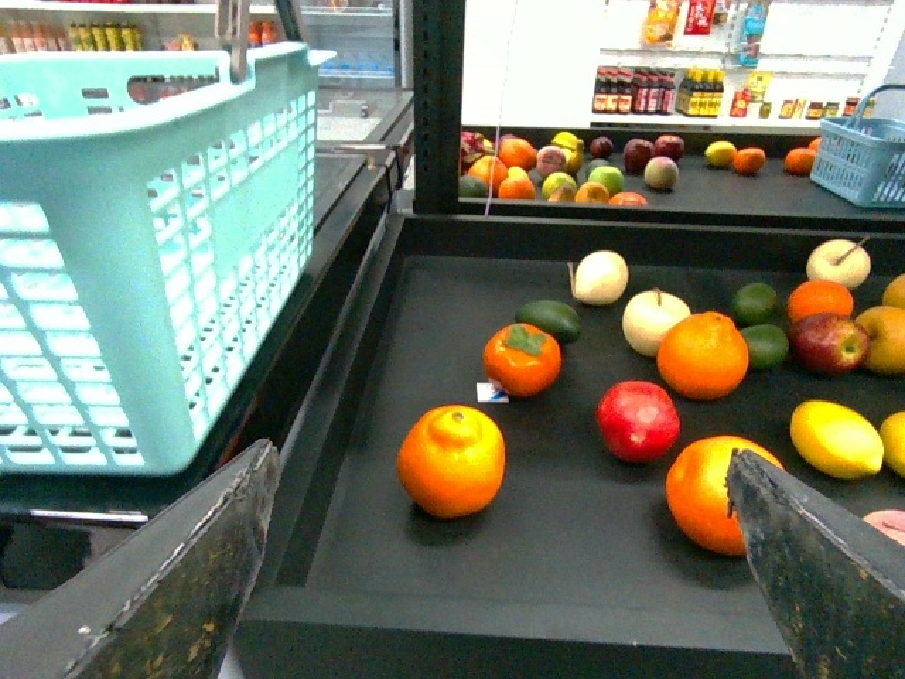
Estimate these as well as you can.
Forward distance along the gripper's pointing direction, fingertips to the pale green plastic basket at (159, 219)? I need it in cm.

18 centimeters

